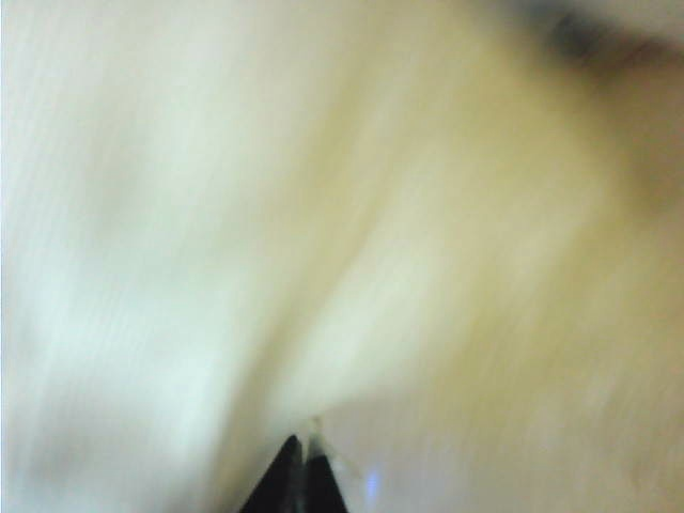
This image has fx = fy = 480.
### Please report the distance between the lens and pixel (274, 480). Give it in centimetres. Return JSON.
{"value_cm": 8.0}

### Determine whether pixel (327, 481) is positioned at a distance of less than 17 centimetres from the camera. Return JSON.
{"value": true}

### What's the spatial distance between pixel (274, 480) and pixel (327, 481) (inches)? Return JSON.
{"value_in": 0.3}

